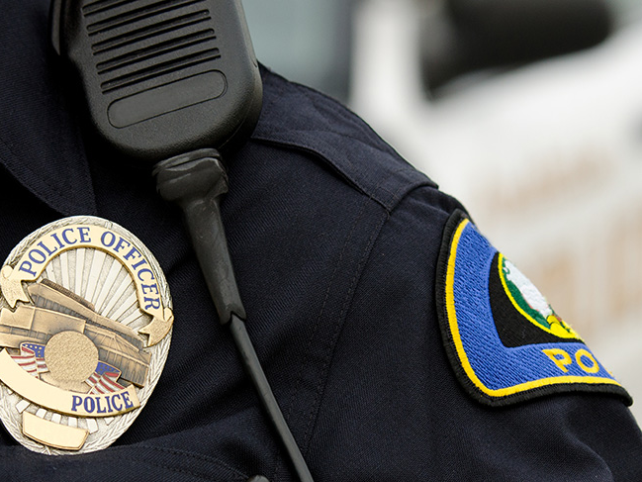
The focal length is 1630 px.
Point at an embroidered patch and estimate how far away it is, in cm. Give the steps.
Location: (506, 327)
Edges: (441, 249), (627, 402)
Apparent size = √((627 - 441)² + (402 - 249)²) = 241 px
Physical size ≈ 7.5 cm
Distance from the camera = focal length × physical size / apparent size = 1630 × 7.5 / 241 = 50.7 cm
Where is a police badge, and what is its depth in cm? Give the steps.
Location: (75, 336)
Edges: (51, 452), (99, 219)
Apparent size = √((99 - 51)² + (452 - 219)²) = 238 px
Physical size ≈ 7.1 cm
Distance from the camera = focal length × physical size / apparent size = 1630 × 7.1 / 238 = 48.6 cm
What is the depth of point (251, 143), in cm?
51.6
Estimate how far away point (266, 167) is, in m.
0.51
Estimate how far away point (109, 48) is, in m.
0.50
